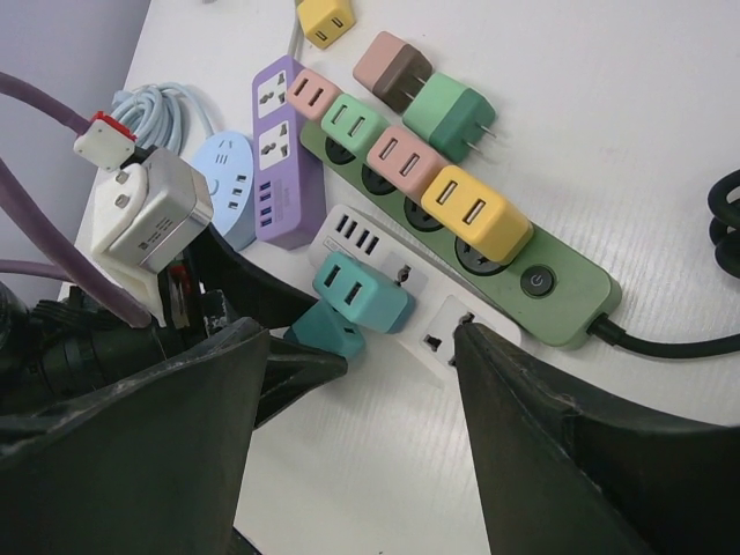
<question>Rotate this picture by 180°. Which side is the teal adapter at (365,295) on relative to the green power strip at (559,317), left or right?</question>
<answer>Right</answer>
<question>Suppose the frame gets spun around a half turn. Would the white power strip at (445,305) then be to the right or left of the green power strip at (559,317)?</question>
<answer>Right</answer>
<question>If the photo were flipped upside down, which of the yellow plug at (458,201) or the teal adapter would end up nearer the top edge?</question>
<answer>The teal adapter</answer>
